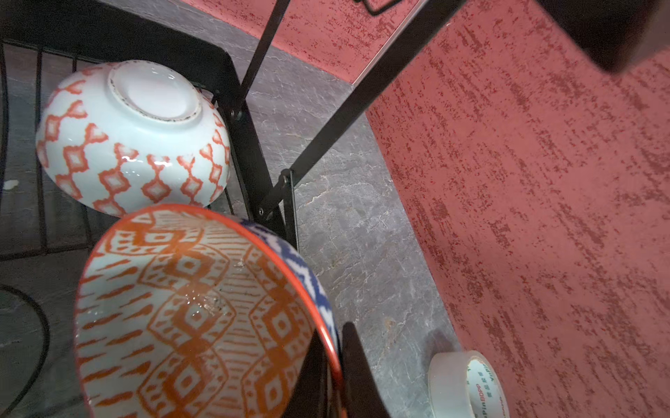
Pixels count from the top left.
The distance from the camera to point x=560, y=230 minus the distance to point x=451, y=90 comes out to -11cm.
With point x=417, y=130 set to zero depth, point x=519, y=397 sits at -13cm.
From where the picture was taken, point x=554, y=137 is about 33cm away.
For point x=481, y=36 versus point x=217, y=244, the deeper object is point x=481, y=36.
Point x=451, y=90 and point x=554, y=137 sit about 18cm from each other.
